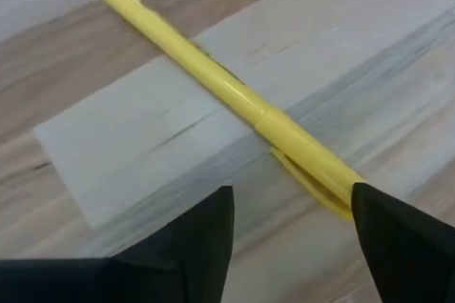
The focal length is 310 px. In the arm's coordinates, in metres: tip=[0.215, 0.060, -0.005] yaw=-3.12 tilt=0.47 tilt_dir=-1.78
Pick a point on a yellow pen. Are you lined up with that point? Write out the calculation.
Yellow pen: pixel (314, 165)
Where the gripper would land: (287, 197)
Offset right in the image ≈ 0.010 m
Offset up in the image ≈ 0.013 m
Image right, in the arm's axes = (cos(yaw), sin(yaw)) = (cos(-3.12), sin(-3.12)) = (-1.000, -0.022)
Image up, in the arm's axes = (-sin(yaw), cos(yaw)) = (0.022, -1.000)
Move = offset right * image right + offset up * image up = 0.010 * (-1.000, -0.022) + 0.013 * (0.022, -1.000) = (-0.010, -0.013) m
New position = tip + move = (0.215, 0.060) + (-0.010, -0.013) = (0.205, 0.047) m
Distance to move = sqrt((-0.010)^2 + (-0.013)^2) = 0.016 m
Lined up (within 0.02 m)? 0.016 < 0.02, so yes
